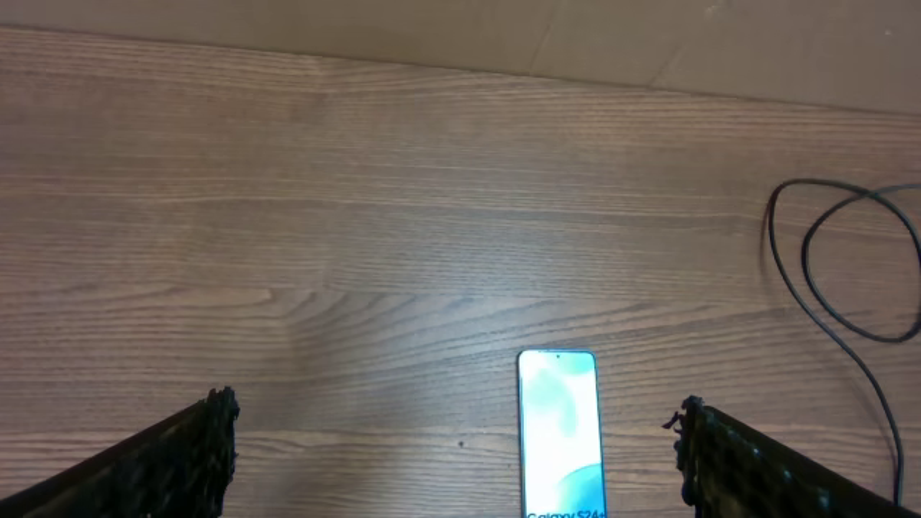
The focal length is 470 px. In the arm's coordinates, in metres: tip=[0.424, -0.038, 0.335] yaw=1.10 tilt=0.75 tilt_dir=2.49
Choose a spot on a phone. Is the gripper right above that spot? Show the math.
Phone: pixel (557, 373)
Spot straight below the gripper: (397, 400)
Error right in the picture ≈ 0.148 m
Error up in the picture ≈ 0.025 m
Picture right, in the arm's axes = (cos(yaw), sin(yaw)) = (cos(1.10), sin(1.10)) = (0.454, 0.891)
Picture up, in the arm's axes = (-sin(yaw), cos(yaw)) = (-0.891, 0.454)
Move = error right × picture right + error up × picture up = 0.148 × (0.454, 0.891) + 0.025 × (-0.891, 0.454) = (0.045, 0.143) m
New position = tip + move = (0.424, -0.038) + (0.045, 0.143) = (0.469, 0.105) m
Length of the move = √(0.045² + 0.143²) = 0.150 m
Lined up (within 0.02 m)? 0.150 ≥ 0.02, so no
